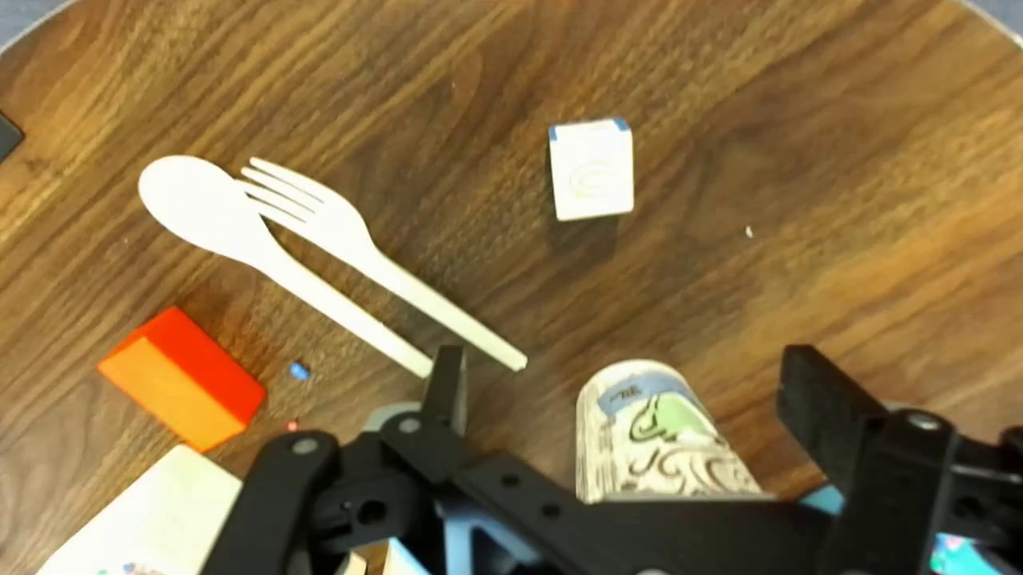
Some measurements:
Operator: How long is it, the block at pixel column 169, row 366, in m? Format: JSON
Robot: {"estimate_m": 0.063}
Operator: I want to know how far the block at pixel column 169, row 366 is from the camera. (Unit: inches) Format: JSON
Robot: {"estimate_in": 10.0}
